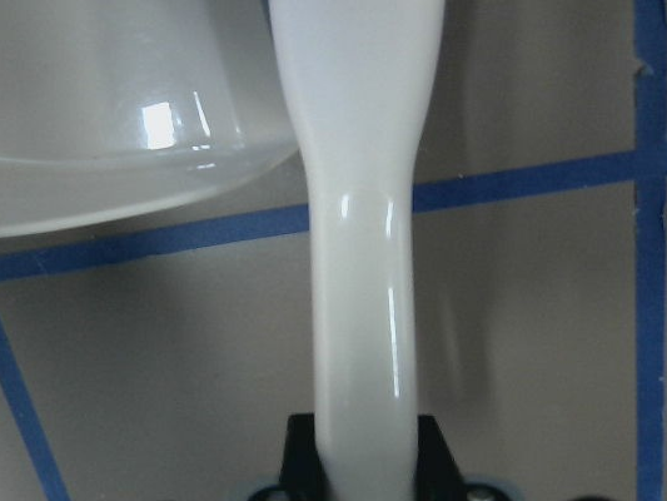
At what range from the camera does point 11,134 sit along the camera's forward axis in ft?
0.610

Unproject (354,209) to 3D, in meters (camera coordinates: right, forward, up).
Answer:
(0.005, 0.127, 0.009)

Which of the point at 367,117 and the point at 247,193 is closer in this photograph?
the point at 367,117

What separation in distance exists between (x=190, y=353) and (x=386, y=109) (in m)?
0.132

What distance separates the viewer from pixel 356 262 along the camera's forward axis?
12.7 centimetres

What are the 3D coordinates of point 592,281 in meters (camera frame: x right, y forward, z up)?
(0.089, 0.201, -0.011)

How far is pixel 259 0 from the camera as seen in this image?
0.555ft

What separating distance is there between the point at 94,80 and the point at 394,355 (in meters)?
0.127

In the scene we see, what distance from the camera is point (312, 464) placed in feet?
0.433

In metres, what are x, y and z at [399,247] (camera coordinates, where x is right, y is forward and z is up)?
(0.015, 0.128, 0.001)

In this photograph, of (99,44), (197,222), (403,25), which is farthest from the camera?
(197,222)

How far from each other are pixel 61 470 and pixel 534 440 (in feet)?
0.629

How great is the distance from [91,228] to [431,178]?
0.118 m

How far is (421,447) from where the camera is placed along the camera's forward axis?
5.54 inches

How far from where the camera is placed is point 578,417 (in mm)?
221

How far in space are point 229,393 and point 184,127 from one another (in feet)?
0.336

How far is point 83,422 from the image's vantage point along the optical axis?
0.757 ft

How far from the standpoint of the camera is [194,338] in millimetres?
215

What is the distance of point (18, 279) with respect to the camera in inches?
8.24

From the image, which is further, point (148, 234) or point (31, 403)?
point (31, 403)

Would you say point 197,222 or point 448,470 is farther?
point 197,222

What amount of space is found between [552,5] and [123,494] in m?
0.243

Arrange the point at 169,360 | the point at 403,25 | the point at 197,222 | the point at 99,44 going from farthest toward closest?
1. the point at 169,360
2. the point at 197,222
3. the point at 99,44
4. the point at 403,25
